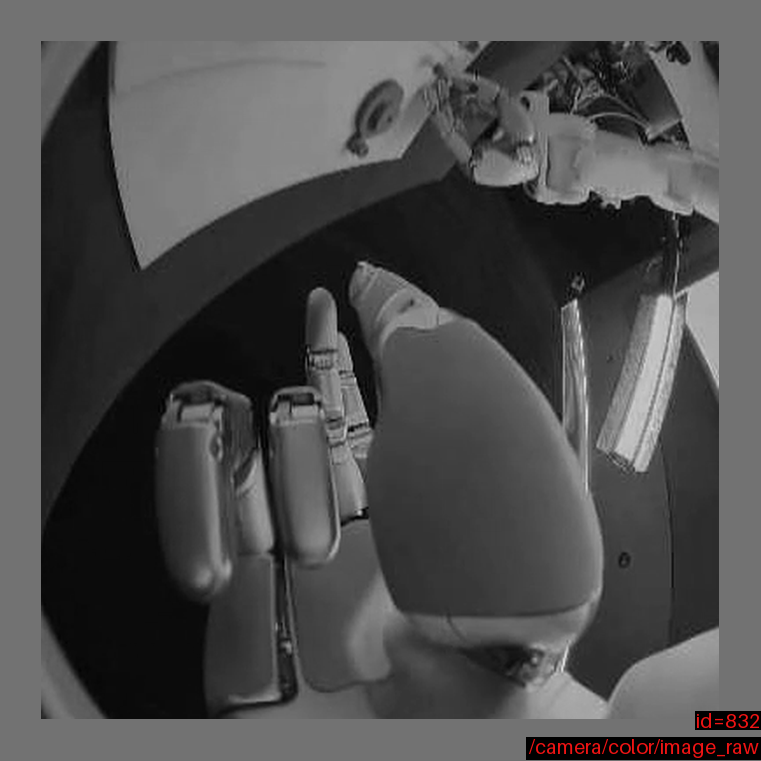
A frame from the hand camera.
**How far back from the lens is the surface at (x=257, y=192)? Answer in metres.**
0.180 m

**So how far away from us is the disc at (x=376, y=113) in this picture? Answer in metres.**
0.193 m

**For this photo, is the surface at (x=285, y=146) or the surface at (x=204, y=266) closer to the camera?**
the surface at (x=285, y=146)

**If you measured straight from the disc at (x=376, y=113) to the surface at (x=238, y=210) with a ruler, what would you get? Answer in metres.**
0.164 m

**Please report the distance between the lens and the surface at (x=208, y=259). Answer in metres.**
0.191 m

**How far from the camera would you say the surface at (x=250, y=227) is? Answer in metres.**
0.216 m

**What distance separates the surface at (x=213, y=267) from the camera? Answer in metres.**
0.208 m

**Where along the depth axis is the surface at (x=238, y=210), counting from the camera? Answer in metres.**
0.178 m

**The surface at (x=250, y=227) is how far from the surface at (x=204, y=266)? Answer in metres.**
0.058 m

